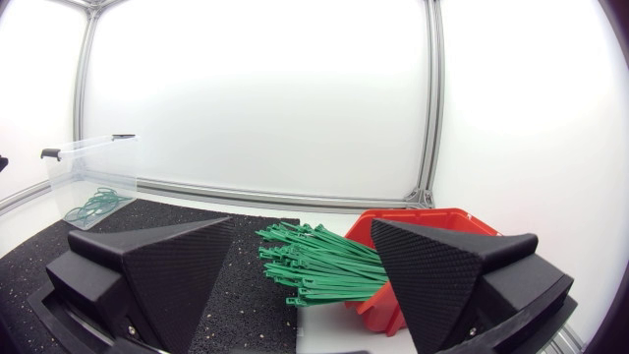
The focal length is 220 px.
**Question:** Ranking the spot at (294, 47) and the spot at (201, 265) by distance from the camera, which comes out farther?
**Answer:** the spot at (294, 47)

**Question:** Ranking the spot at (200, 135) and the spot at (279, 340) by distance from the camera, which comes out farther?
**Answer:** the spot at (200, 135)

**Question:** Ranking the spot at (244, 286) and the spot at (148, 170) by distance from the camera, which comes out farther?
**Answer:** the spot at (148, 170)

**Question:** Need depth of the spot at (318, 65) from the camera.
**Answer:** around 57.0 centimeters

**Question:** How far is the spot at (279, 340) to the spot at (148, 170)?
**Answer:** around 69.1 centimeters

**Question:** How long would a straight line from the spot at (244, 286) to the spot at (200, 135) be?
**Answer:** around 47.8 centimeters

